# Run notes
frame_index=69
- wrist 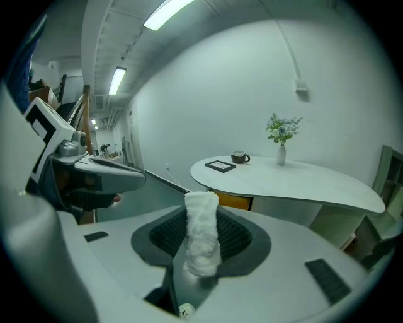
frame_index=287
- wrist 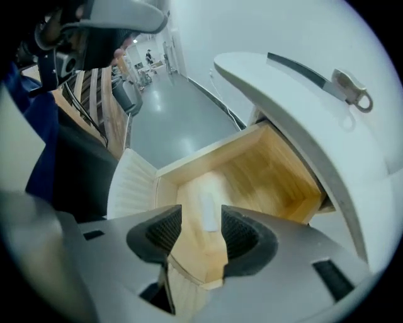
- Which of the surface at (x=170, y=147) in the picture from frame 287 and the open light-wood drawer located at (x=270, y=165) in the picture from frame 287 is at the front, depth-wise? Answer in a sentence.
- The open light-wood drawer located at (x=270, y=165) in the picture from frame 287 is nearer the lens.
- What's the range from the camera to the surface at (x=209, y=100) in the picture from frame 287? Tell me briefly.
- Around 130.3 cm.
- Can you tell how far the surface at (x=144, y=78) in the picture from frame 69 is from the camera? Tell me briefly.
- 153.2 cm from the camera.
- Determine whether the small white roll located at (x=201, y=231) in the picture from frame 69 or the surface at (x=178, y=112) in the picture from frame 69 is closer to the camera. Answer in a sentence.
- That would be the small white roll located at (x=201, y=231) in the picture from frame 69.
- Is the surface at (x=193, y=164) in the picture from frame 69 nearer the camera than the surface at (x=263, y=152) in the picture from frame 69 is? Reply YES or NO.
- NO
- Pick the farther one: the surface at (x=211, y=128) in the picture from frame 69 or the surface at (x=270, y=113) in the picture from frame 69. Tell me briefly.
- That's the surface at (x=211, y=128) in the picture from frame 69.
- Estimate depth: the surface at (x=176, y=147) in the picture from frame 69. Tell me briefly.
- I'd estimate 135.6 cm.
